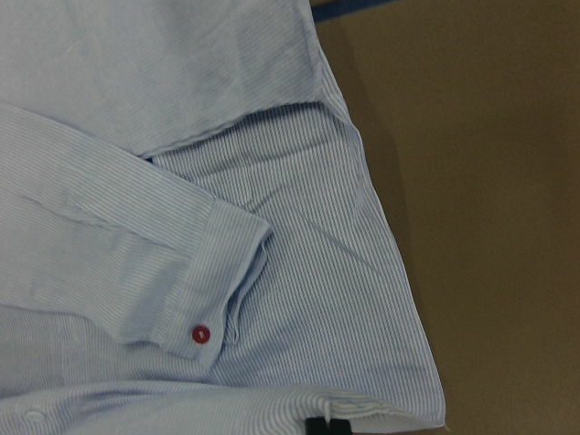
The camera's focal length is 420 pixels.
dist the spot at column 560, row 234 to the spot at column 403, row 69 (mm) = 127
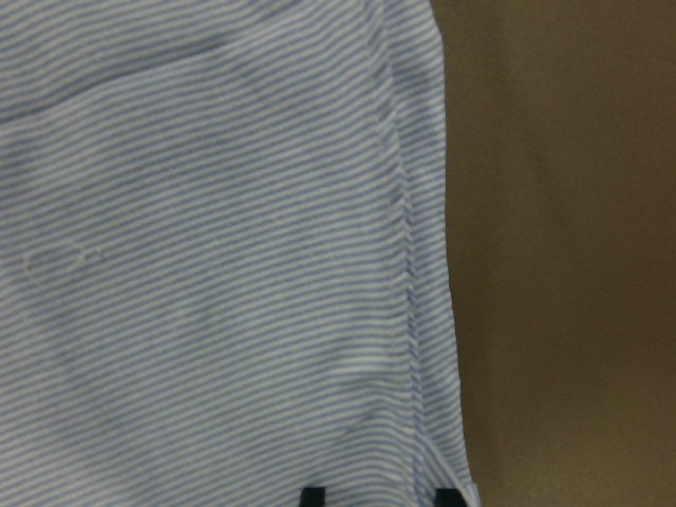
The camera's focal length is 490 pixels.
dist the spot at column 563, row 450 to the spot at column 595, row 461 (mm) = 11
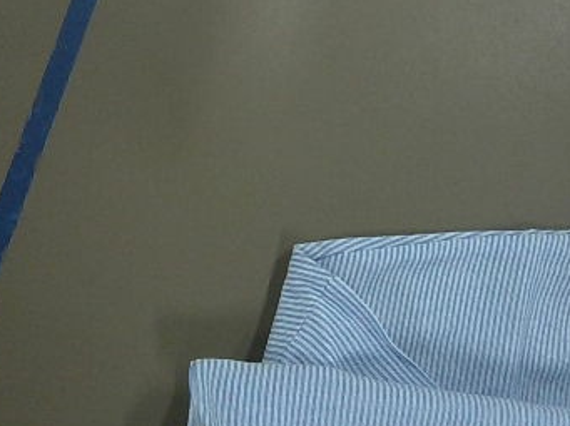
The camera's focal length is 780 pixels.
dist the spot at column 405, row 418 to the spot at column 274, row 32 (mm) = 169
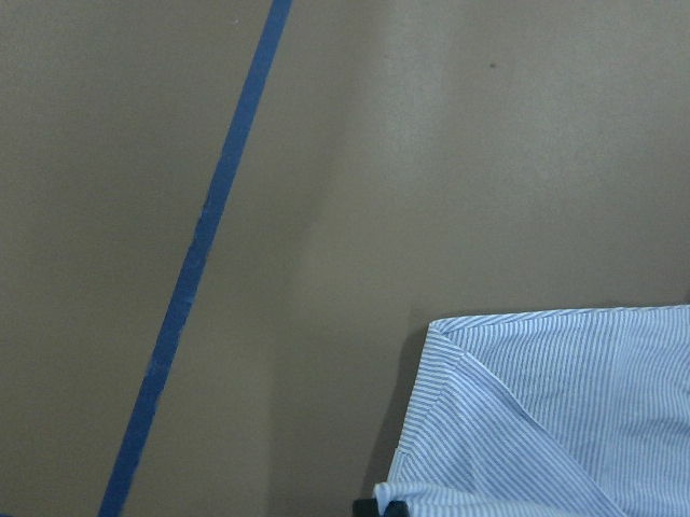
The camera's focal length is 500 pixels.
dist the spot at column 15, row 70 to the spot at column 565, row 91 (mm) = 288
